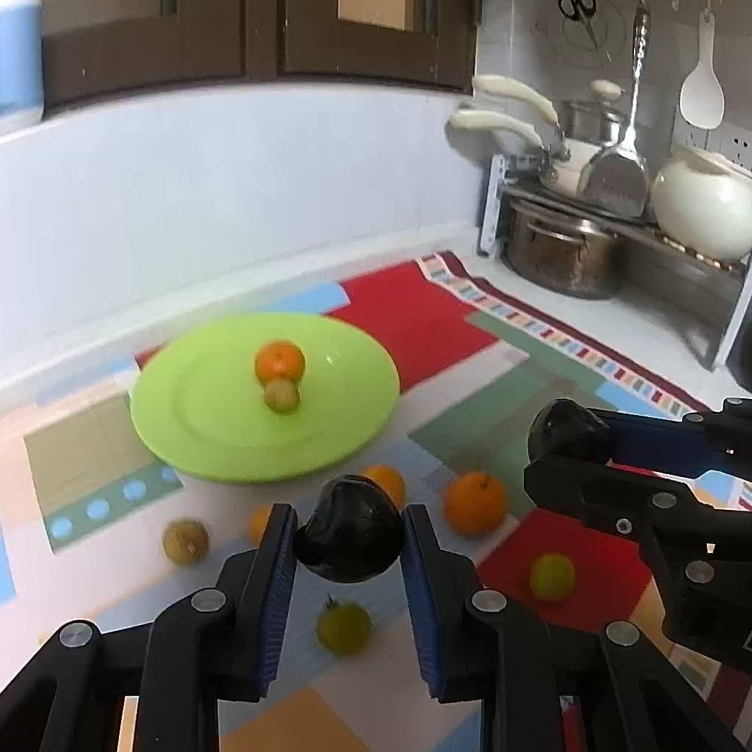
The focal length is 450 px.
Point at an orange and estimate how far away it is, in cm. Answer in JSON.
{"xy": [472, 502], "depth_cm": 25.3}
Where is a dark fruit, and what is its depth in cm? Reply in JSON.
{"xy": [351, 538], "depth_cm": 10.5}
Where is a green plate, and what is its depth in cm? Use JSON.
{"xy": [200, 413], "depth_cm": 34.4}
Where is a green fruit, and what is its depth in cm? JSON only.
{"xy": [343, 623], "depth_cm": 20.0}
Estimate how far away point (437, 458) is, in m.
0.321
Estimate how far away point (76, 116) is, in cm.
25.4
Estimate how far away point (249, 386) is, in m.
0.375
